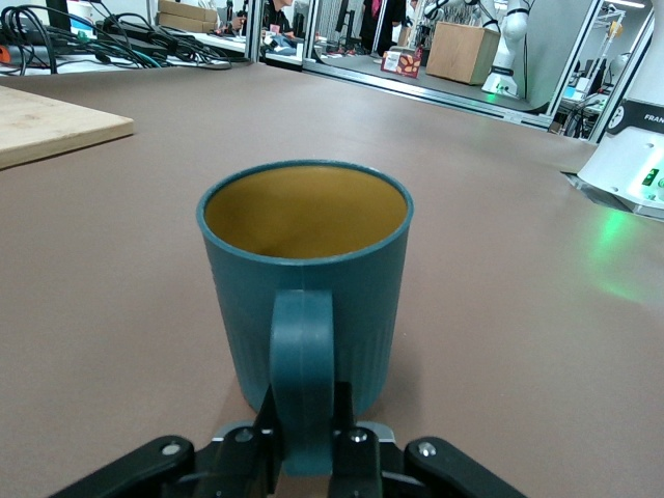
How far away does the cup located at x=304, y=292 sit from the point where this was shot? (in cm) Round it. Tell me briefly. From the lens, the cup located at x=304, y=292 is about 13 cm away.
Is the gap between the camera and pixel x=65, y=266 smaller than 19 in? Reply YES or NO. YES
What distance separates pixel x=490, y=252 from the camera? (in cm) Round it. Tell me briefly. In this image, the depth of pixel x=490, y=252 is roughly 38 cm.
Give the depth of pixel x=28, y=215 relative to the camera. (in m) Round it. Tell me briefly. In camera coordinates, pixel x=28, y=215 has a depth of 0.29 m.
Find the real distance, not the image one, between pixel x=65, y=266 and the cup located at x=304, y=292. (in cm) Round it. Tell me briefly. Measured point to point, pixel x=65, y=266 and the cup located at x=304, y=292 are 20 cm apart.
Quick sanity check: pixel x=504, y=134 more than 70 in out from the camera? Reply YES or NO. NO
